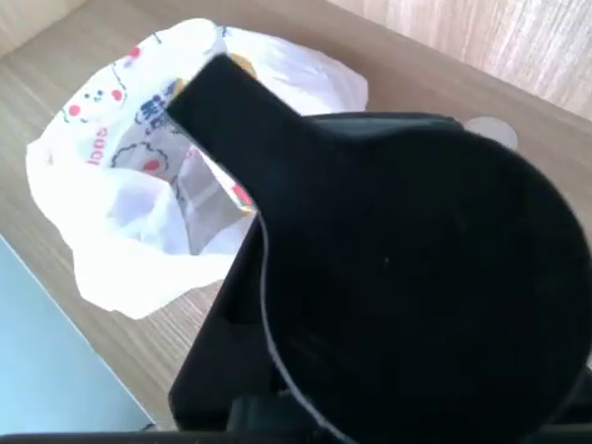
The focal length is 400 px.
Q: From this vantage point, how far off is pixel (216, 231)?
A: Roughly 39.3 cm.
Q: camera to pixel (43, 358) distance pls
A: Roughly 114.1 cm.
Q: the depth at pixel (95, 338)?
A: Roughly 37.3 cm.
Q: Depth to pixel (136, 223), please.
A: Roughly 38.6 cm.
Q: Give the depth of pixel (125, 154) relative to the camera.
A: Roughly 44.5 cm.
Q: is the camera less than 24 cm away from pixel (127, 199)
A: No.
